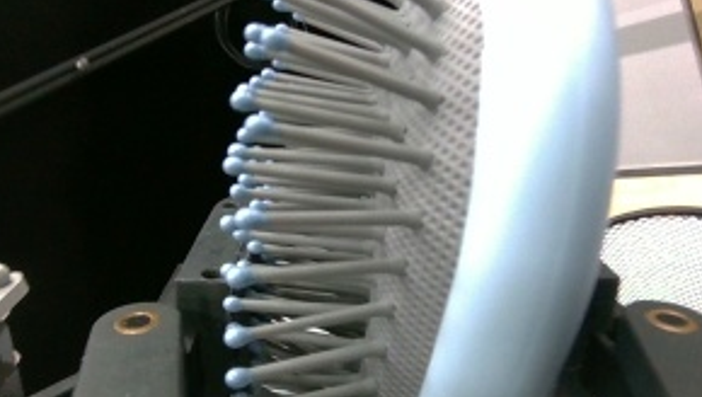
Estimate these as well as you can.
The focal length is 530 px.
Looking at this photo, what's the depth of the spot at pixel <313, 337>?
around 7.9 cm
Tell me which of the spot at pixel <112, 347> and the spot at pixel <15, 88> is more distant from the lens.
the spot at pixel <15, 88>
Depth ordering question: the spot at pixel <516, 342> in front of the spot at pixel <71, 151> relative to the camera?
yes
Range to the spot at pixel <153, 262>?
around 131.6 cm
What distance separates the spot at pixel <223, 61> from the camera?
around 142.8 cm
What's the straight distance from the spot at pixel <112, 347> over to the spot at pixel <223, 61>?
around 145.1 cm
